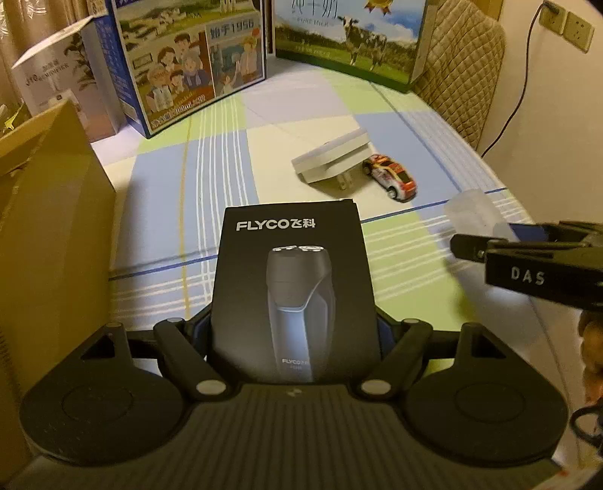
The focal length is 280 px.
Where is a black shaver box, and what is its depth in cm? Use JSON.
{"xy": [294, 317], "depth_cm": 11.9}
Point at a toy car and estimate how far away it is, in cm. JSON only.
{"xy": [388, 172], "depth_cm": 26.4}
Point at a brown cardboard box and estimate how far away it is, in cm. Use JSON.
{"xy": [57, 194], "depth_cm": 14.6}
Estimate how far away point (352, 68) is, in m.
0.423
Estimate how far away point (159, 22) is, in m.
0.226
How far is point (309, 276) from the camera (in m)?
0.129
